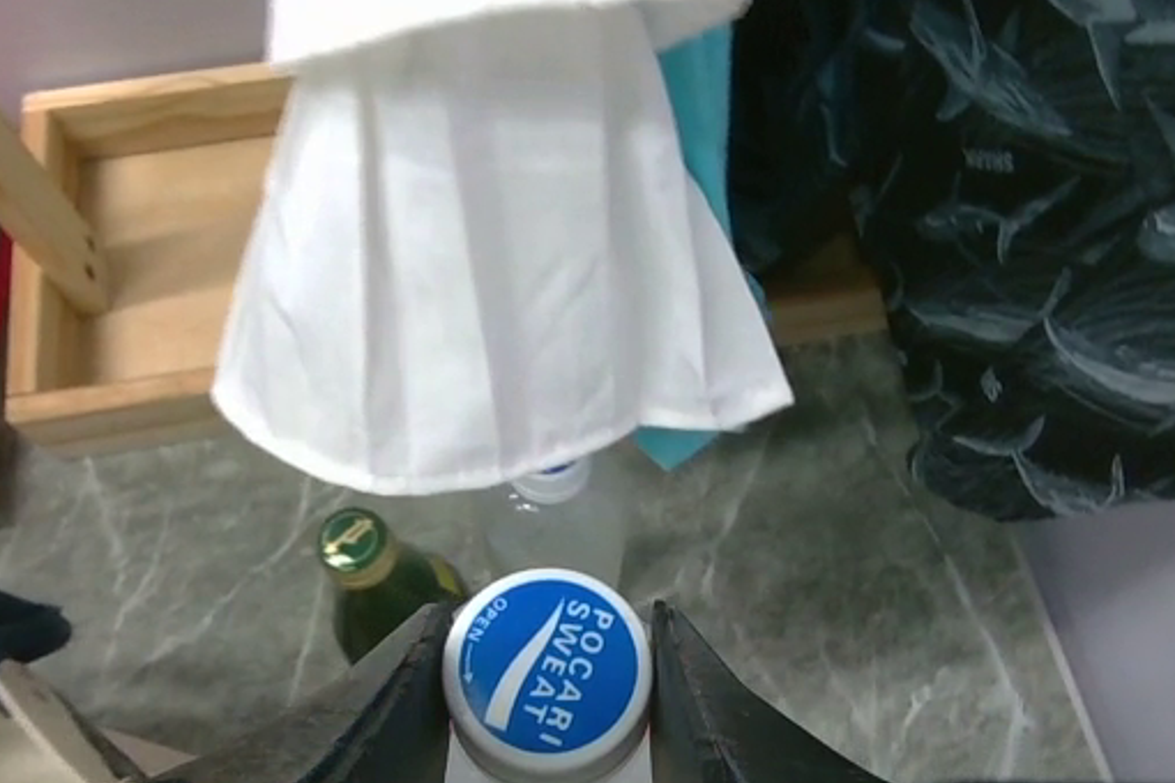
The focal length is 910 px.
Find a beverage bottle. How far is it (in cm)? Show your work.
Pixel: (547, 671)
Endpoints: (455, 738), (643, 738)
Apparent size = 643 - 455 = 188 px
Physical size ≈ 2.7 cm
Distance = focal length * physical size / apparent size = 910 * 2.7 / 188 = 13.1 cm
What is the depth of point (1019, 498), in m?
0.366
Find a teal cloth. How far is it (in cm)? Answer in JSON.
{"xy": [694, 67], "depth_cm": 17.6}
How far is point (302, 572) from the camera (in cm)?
51.4
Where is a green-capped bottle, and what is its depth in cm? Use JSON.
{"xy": [388, 579], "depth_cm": 34.7}
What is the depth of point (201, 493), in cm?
53.1
